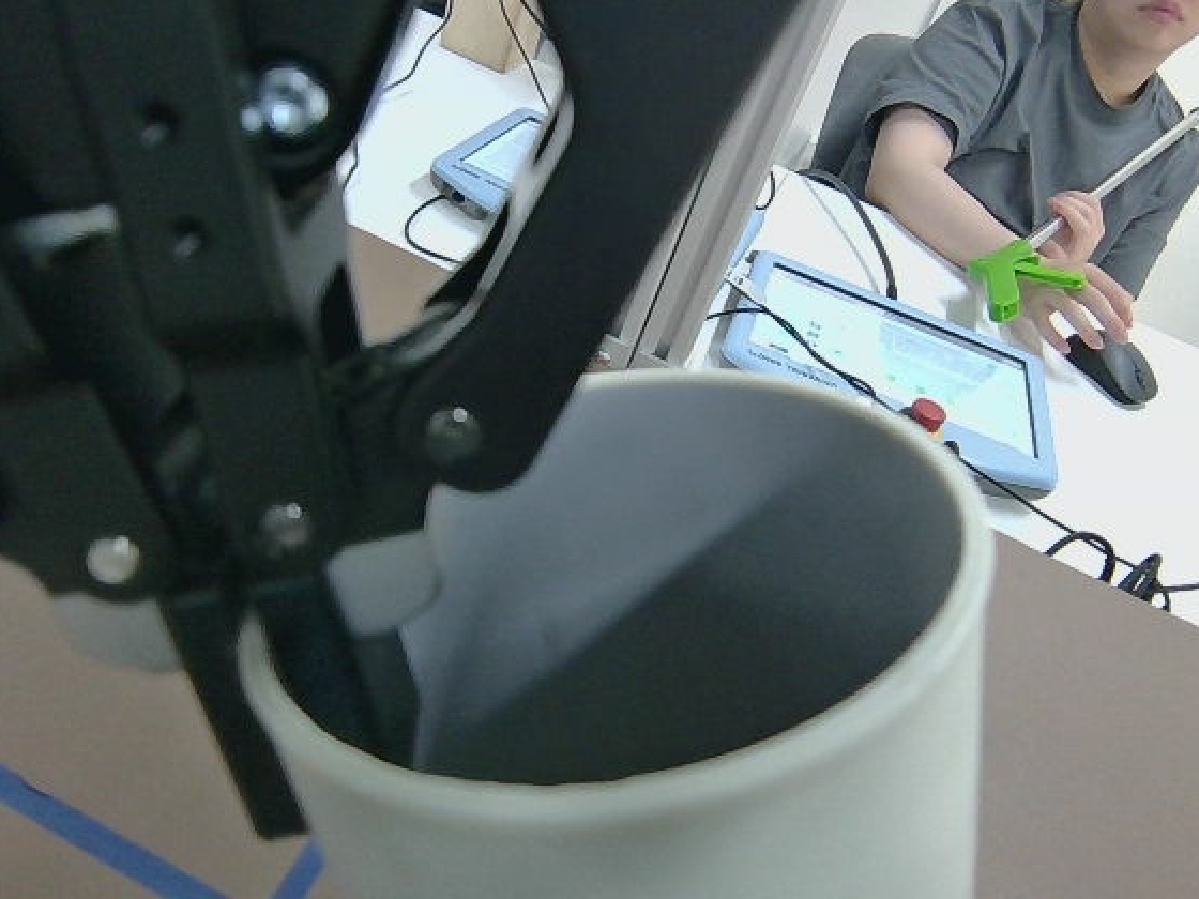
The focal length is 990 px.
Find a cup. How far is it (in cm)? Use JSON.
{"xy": [694, 653], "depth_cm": 15.5}
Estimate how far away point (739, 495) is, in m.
0.146
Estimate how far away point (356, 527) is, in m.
0.106
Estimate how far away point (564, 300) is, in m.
0.095
